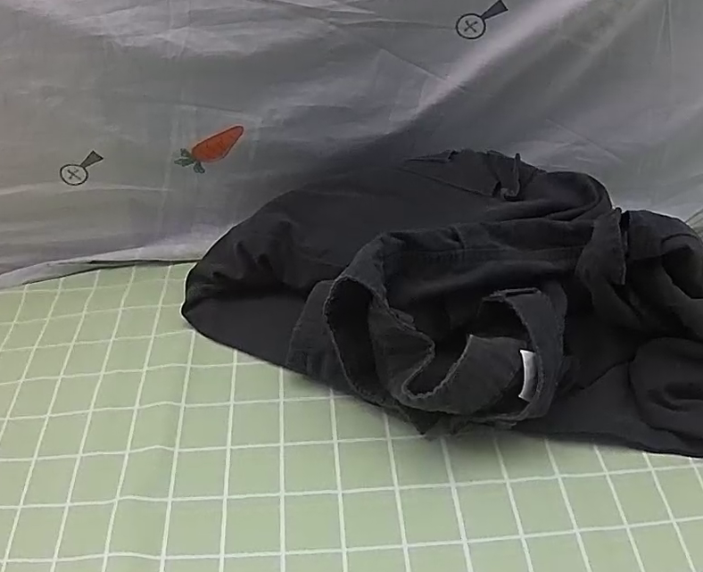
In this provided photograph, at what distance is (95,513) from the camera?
444mm

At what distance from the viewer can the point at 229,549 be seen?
1.379 feet

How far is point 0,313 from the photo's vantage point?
2.196ft

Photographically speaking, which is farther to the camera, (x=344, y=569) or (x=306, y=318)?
(x=306, y=318)

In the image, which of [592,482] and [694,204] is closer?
[592,482]

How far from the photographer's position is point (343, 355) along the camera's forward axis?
1.657ft

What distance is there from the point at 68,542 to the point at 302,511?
0.173 meters

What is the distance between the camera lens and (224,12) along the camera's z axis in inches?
24.19

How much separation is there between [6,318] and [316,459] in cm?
40.2

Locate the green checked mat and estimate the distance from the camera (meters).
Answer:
(268, 511), 0.447 meters

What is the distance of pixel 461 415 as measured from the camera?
482 mm

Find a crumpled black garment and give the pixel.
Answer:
(483, 307)

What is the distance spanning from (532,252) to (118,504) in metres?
0.379

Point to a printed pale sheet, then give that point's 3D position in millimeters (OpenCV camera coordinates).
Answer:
(303, 21), at (-42, -264, 626)

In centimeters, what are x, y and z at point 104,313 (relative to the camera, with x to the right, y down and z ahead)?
(-25.1, 2.2, 65.5)

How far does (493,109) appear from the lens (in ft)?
2.224

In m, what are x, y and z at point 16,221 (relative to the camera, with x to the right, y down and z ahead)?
(-0.376, -0.089, 0.697)

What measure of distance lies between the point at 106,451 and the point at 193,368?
0.114 meters

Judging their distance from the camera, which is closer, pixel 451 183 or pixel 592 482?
pixel 592 482

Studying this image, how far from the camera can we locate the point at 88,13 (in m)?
0.597
